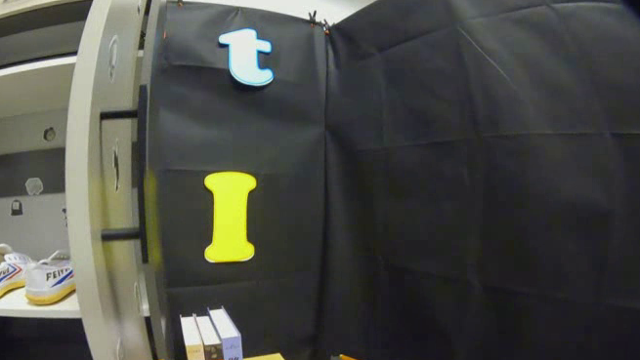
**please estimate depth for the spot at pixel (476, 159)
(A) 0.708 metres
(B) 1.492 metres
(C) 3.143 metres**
A

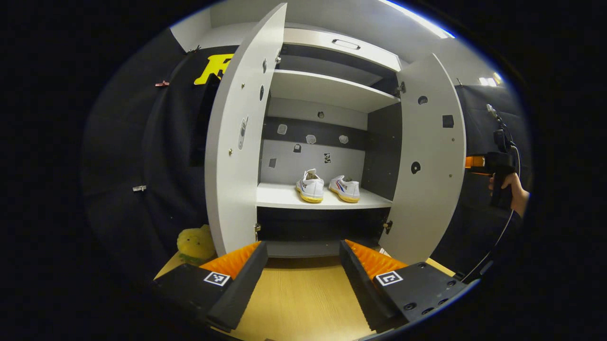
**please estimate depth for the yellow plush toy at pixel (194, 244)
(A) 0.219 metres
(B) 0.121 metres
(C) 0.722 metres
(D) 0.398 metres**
D

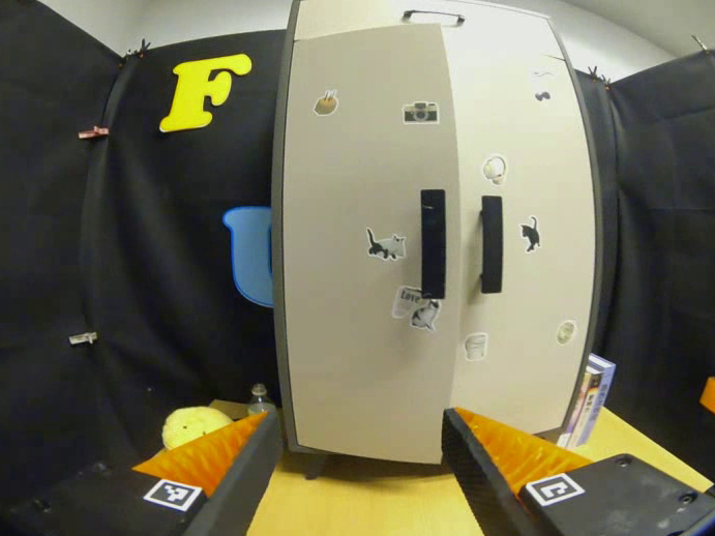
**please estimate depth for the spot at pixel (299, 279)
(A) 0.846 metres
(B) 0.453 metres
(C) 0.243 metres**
B

